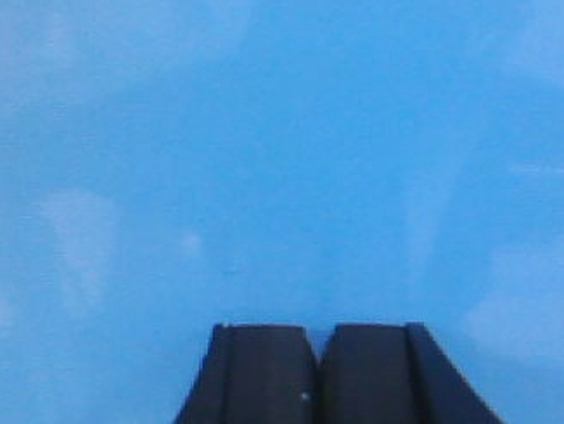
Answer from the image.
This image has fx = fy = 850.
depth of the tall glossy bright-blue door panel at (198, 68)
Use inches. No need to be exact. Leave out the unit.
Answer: 5
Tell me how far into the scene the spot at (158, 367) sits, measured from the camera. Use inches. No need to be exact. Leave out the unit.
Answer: 5
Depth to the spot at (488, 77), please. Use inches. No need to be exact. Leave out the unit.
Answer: 5
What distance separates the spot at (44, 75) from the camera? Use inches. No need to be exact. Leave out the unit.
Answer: 5
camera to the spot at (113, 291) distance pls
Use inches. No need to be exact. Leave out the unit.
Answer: 5
